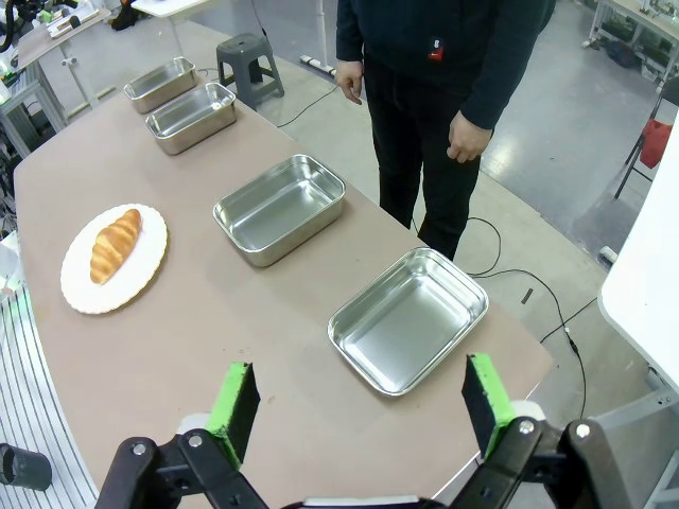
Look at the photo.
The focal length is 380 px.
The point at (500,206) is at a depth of 174.6 cm.
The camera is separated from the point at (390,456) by 41.0 cm.
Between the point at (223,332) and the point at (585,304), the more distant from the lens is the point at (585,304).
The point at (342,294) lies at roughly 53.3 cm from the camera.
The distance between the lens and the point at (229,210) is 58.0 cm.
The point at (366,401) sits 45.0 cm from the camera.
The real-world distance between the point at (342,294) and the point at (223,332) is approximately 17.4 cm.
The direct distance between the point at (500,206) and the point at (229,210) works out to 151.6 cm.
